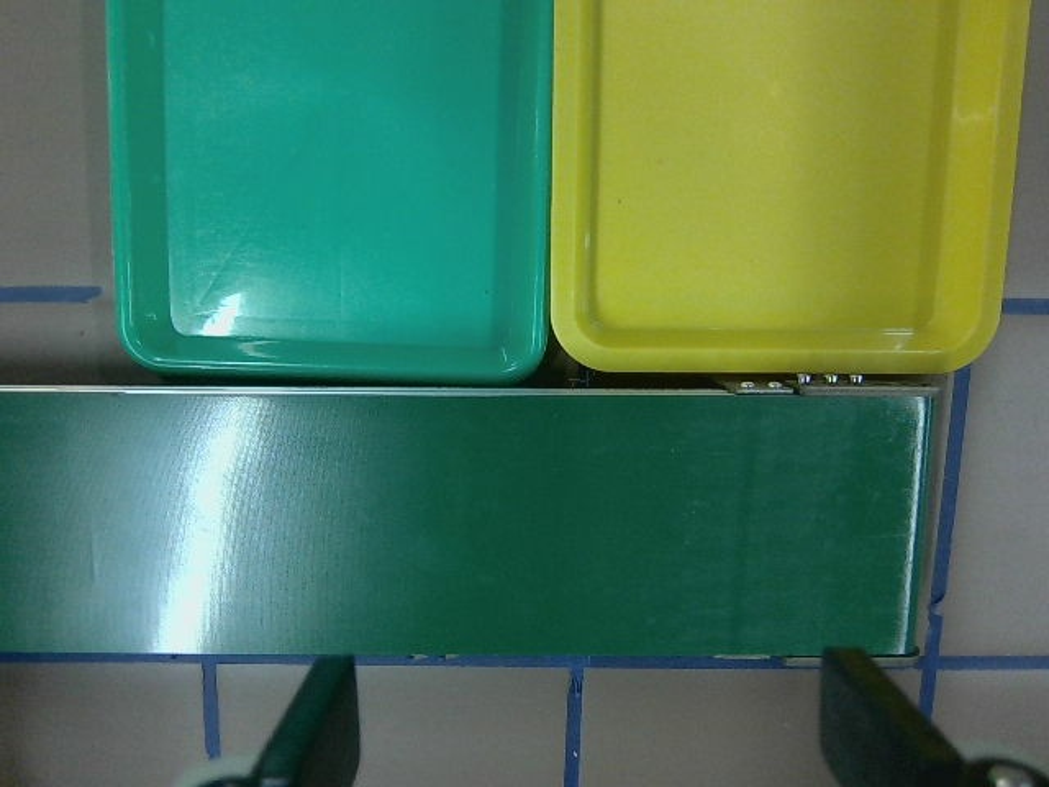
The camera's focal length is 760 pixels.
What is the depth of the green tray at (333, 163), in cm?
43.5
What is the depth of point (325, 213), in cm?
45.9
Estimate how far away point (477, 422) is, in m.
0.411
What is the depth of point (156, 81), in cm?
44.3
